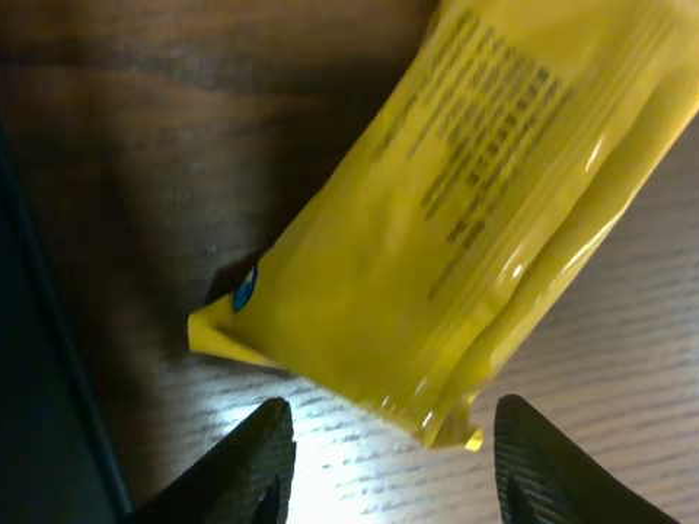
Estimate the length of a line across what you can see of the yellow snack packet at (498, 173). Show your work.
Real span ≈ 4.2 cm
Edge pixels: (396, 90), (593, 252)
Span in pixels = √((593 - 396)² + (252 - 90)²) = 255 px
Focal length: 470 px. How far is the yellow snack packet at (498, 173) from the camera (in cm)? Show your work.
Depth = focal length × real span / span in pixels = 470 × 4.2 / 255 = 7.7 cm
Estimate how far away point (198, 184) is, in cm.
9.8
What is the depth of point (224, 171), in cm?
9.8
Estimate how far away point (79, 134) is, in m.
0.093
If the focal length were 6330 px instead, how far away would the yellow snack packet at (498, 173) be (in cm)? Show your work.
Depth = focal length × real span / span in pixels = 6330 × 4.2 / 255 = 104.3 cm
